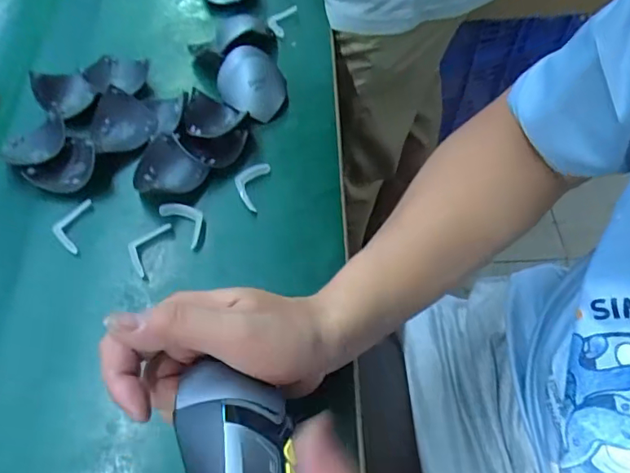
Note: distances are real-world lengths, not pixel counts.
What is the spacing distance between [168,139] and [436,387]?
32.3cm

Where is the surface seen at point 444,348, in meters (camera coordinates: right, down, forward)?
(0.120, 0.103, 0.464)

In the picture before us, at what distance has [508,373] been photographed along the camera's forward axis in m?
0.443

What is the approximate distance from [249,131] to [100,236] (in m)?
0.153

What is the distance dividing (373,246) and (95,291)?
215mm

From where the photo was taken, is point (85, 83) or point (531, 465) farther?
point (85, 83)

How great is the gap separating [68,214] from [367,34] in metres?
0.340

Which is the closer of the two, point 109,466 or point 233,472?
point 233,472

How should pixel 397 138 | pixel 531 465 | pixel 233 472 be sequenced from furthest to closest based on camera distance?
pixel 397 138
pixel 531 465
pixel 233 472

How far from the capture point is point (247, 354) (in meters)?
0.252

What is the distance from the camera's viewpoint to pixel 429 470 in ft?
1.413

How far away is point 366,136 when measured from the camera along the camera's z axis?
65.0 centimetres

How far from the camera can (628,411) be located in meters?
0.301

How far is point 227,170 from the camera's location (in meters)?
0.425

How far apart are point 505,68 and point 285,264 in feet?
2.859

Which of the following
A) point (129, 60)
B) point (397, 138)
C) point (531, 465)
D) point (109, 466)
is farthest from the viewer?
point (397, 138)

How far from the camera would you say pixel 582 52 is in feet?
0.957

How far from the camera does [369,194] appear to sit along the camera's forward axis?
2.631 ft

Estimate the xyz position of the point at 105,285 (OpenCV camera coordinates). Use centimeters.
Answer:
(-15.8, 3.7, 38.0)

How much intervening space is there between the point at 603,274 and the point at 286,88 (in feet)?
1.016

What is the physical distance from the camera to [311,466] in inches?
8.10

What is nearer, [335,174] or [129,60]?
[335,174]

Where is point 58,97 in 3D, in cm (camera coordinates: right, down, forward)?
(-24.5, -13.3, 47.9)
